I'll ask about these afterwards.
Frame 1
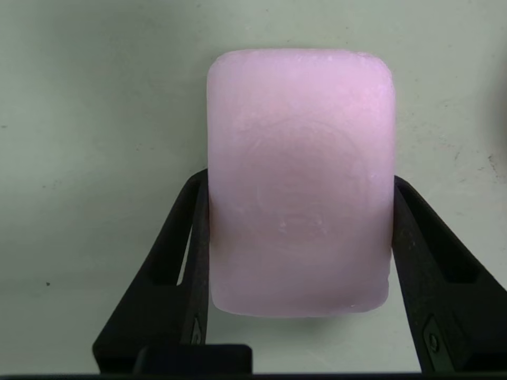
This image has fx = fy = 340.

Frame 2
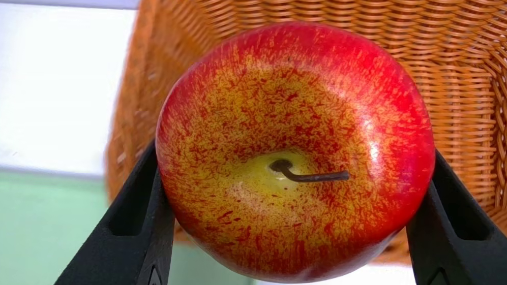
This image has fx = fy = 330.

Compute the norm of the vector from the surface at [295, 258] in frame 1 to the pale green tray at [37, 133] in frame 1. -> About 11.1 cm.
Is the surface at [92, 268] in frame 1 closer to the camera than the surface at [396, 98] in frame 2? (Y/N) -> N.
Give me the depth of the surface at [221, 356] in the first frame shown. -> About 6.5 cm.
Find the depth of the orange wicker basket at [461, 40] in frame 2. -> About 25.1 cm.
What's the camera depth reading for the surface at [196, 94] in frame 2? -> About 8.0 cm.
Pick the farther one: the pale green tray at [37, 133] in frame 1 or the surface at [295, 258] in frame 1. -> The pale green tray at [37, 133] in frame 1.
